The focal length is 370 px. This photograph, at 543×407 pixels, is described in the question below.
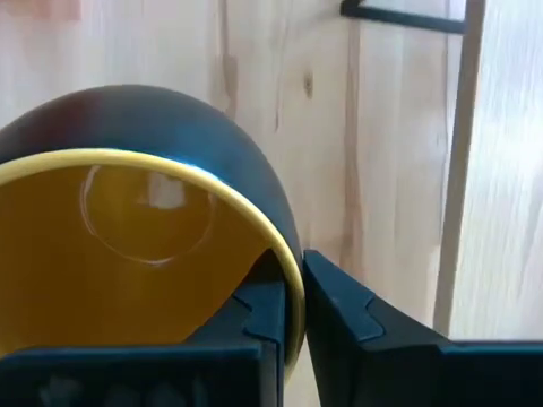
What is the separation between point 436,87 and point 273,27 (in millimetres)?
168

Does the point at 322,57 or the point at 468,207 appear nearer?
the point at 468,207

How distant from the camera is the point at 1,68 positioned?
0.24m

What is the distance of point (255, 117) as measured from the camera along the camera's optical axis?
0.30 meters

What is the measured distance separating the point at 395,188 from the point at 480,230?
0.516ft

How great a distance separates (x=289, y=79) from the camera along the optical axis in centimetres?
30.3

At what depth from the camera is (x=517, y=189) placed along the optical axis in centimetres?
20.1

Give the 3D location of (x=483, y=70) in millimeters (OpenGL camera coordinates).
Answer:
(106, 66, -183)

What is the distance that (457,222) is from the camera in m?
0.19

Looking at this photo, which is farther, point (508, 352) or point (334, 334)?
point (334, 334)

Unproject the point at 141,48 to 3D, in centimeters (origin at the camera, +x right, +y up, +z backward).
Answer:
(-9.4, 11.3, -26.5)

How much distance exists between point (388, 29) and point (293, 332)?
318 mm

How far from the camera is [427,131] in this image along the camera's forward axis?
13.92 inches

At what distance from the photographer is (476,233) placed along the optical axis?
0.20 meters

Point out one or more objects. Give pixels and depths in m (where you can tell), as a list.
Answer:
- yellow hollow [160, 288]
- wall [386, 215]: 0.353 m

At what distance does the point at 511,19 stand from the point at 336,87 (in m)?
0.15

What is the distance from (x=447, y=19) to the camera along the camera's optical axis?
0.34m

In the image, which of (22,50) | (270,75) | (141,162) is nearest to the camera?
(141,162)
